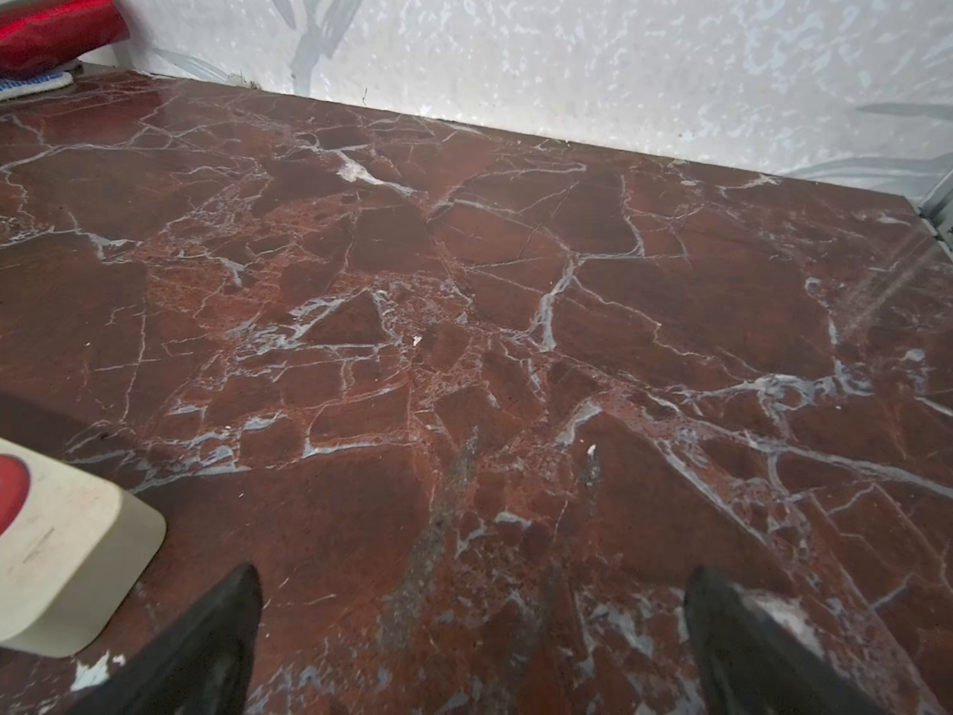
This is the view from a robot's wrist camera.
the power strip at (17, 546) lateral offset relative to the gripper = left 14.4 centimeters
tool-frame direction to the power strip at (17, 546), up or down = down
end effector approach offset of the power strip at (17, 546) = 2.8 centimeters
